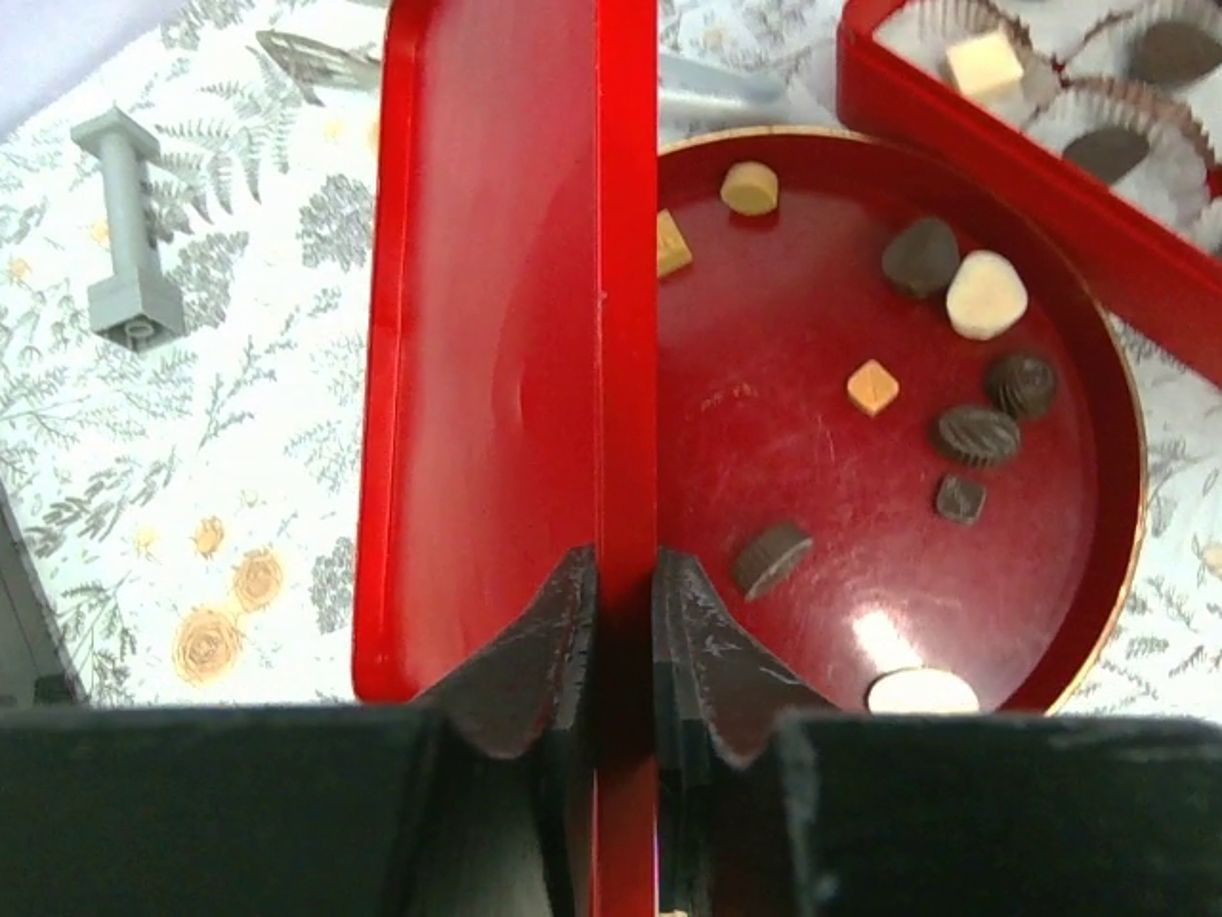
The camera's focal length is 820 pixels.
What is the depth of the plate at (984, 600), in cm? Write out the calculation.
Actual span ≈ 22.5 cm
Edges: (902, 148), (902, 667)
Span in the image = 667 - 148 = 519 px
Distance = focal length × actual span / span in the image = 820 × 22.5 / 519 = 35.5 cm
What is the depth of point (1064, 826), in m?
0.031
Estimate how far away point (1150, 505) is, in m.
0.331
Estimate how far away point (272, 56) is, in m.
0.482
